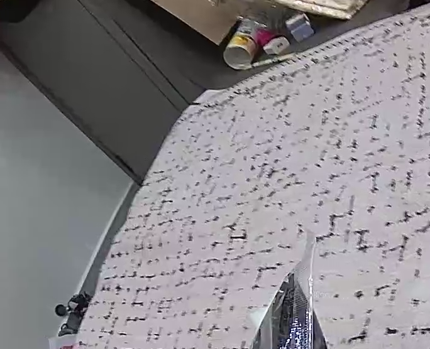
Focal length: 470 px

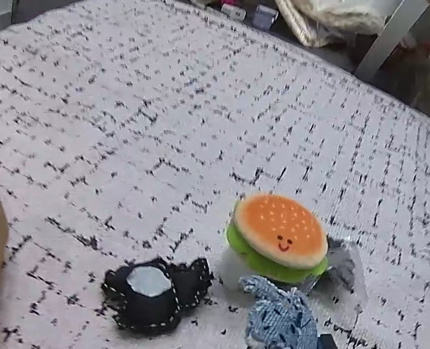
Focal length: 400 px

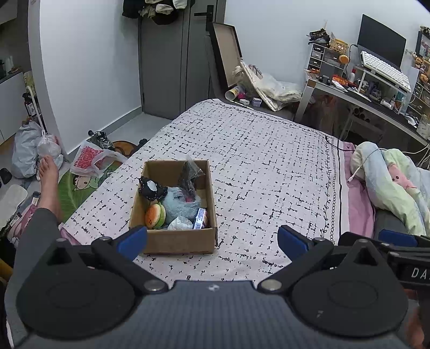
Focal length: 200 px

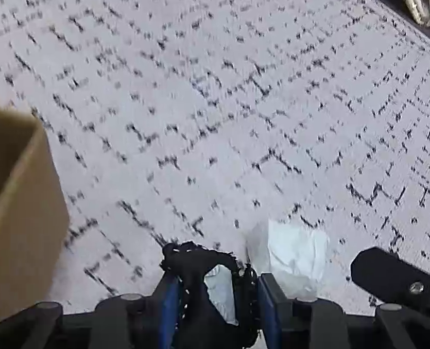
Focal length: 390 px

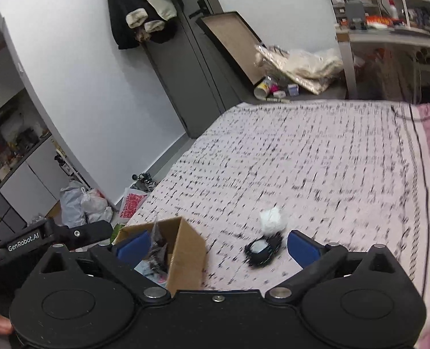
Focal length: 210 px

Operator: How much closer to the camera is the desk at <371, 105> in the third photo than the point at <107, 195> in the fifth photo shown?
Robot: 694 mm
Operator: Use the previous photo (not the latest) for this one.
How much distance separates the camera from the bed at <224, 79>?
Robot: Approximately 304 mm
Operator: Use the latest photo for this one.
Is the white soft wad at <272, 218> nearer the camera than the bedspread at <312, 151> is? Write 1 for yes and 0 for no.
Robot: 1
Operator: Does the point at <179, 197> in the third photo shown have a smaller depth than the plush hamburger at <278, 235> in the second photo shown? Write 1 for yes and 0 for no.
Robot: 0
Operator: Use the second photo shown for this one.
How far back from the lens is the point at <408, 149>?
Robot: Approximately 476 mm
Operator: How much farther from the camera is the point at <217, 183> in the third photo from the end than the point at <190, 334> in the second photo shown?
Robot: 318 mm
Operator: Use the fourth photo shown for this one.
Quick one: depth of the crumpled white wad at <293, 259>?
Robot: Approximately 196 mm
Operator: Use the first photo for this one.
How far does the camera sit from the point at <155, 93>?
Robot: Approximately 1572 mm
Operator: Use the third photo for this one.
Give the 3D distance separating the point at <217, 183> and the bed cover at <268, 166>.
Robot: Approximately 172 mm
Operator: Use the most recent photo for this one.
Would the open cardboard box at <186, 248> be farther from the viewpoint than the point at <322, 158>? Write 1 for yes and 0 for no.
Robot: 0
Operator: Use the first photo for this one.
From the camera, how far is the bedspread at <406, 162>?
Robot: Approximately 398 mm
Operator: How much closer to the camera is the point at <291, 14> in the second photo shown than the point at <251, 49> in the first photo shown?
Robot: 190 mm
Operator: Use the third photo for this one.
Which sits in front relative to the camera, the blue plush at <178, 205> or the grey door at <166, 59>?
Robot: The blue plush
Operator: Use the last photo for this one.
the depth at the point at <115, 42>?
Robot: Approximately 1197 mm
